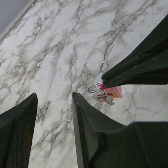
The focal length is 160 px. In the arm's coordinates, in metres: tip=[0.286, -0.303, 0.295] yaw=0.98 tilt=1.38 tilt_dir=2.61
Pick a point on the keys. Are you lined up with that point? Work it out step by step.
Keys: at (104, 97)
Spot straight below the gripper: (91, 136)
Offset right in the image ≈ 0.045 m
Offset up in the image ≈ 0.023 m
Image right, in the arm's axes = (cos(yaw), sin(yaw)) = (cos(0.98), sin(0.98)) = (0.557, 0.830)
Image up, in the arm's axes = (-sin(yaw), cos(yaw)) = (-0.830, 0.557)
Move = offset right × image right + offset up × image up = 0.045 × (0.557, 0.830) + 0.023 × (-0.830, 0.557) = (0.006, 0.050) m
Target = tip + move = (0.286, -0.303) + (0.006, 0.050) = (0.292, -0.253) m
Length of the move = √(0.006² + 0.050²) = 0.050 m
Lined up (within 0.02 m)? 0.050 ≥ 0.02, so no
